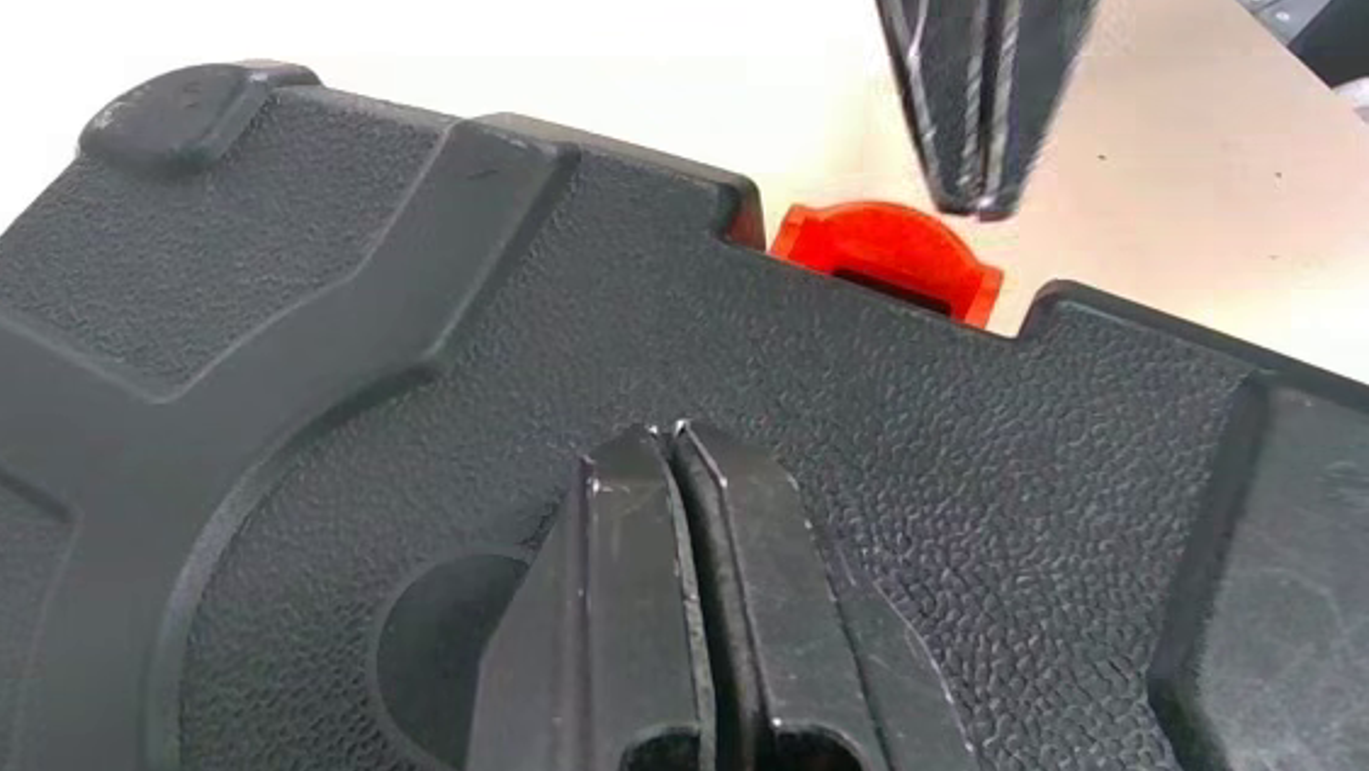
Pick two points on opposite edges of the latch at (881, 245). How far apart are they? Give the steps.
Real size ≈ 3.0 cm
Edges: (785, 212), (1001, 287)
Size in the image = √((1001 - 785)² + (287 - 212)²) = 229 px
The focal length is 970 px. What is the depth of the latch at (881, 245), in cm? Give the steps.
Distance from the camera = focal length × real size / size in the image = 970 × 3.0 / 229 = 12.7 cm
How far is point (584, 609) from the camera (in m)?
0.07
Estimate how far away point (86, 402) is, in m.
0.12
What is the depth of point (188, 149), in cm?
14.1
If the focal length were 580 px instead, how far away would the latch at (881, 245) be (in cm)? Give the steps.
Distance from the camera = focal length × real size / size in the image = 580 × 3.0 / 229 = 7.6 cm
